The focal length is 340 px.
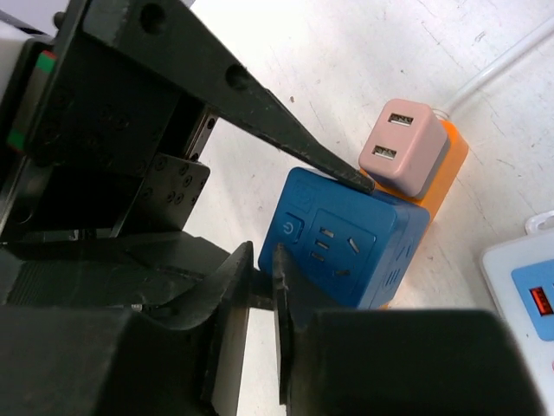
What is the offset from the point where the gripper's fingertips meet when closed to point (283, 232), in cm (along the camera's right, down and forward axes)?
(0.9, -0.7, 2.2)

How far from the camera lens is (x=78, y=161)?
10.9 cm

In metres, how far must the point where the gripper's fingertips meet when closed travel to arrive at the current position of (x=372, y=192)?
0.06

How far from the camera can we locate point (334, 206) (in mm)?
155

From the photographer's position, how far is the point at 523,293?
16.2cm

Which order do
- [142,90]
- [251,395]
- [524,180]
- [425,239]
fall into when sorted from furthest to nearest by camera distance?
[251,395] → [425,239] → [524,180] → [142,90]

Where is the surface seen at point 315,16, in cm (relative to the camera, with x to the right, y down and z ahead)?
(3.6, -18.4, 31.4)

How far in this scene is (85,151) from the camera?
4.31 inches

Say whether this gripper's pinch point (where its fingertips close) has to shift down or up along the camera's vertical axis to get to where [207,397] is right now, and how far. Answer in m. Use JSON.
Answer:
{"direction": "down", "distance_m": 0.027}

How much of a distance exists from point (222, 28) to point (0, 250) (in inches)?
15.12

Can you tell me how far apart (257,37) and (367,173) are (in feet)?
0.84

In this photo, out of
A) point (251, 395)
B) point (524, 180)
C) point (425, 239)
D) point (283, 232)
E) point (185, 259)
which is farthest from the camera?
point (251, 395)

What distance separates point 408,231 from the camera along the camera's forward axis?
15.9cm

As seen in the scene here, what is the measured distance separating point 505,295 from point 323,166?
115 millimetres

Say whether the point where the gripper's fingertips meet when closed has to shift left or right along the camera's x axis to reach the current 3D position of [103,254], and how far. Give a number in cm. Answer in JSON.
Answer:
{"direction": "left", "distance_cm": 5.6}

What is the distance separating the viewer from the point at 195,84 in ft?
0.35

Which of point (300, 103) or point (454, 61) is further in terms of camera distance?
point (300, 103)

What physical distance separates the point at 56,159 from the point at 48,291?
41 mm

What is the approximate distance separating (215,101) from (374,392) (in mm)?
103

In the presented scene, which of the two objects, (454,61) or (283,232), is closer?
(283,232)

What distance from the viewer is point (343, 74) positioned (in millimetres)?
284

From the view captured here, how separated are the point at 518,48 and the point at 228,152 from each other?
0.25 metres

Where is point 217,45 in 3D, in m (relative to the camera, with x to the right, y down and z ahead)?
(-0.019, -0.054, 0.108)

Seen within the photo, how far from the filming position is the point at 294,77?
31.8 cm

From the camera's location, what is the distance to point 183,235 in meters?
0.18

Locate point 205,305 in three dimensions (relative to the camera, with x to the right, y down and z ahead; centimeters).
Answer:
(-1.7, 2.2, 8.2)

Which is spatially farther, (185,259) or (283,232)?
(283,232)
